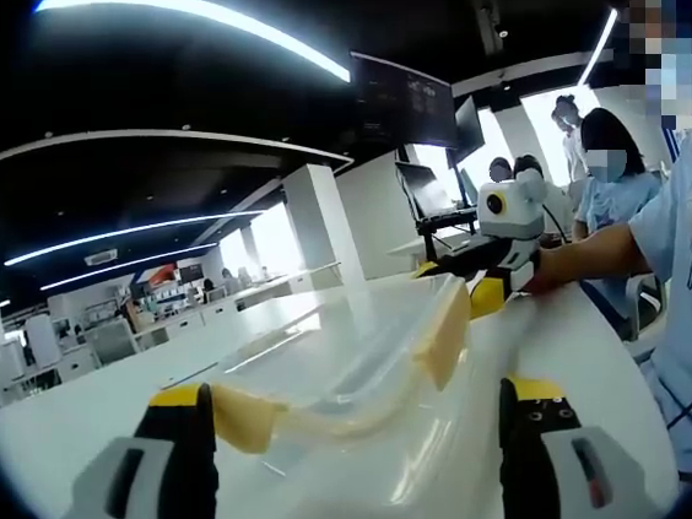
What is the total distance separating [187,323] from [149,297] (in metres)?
3.750

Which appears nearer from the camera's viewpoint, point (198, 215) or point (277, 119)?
point (277, 119)

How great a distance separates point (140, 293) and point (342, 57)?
18.456 feet

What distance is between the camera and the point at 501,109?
354.3 centimetres

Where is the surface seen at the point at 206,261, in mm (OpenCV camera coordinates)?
(-3597, 45, 6001)

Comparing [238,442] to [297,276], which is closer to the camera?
[238,442]

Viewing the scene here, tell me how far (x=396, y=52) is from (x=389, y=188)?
2578 millimetres

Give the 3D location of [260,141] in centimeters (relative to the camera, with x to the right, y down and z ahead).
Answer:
(-115.6, -159.1, 310.8)

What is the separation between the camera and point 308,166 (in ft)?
14.483

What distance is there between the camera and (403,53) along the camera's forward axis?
242.1 centimetres

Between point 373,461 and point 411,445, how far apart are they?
0.086 ft

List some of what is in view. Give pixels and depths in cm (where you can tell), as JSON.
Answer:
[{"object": "light blue shirt", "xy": [690, 254]}, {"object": "dark monitor", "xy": [405, 101], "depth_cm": 85.9}, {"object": "clear plastic storage box", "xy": [346, 365]}, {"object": "white table", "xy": [592, 340]}]

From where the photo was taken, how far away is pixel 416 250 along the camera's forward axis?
2211 mm

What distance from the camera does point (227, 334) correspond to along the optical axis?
0.666 meters

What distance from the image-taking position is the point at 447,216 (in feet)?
2.663

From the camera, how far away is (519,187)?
226mm

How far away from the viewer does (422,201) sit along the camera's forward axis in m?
0.899

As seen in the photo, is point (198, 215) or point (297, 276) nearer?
point (297, 276)
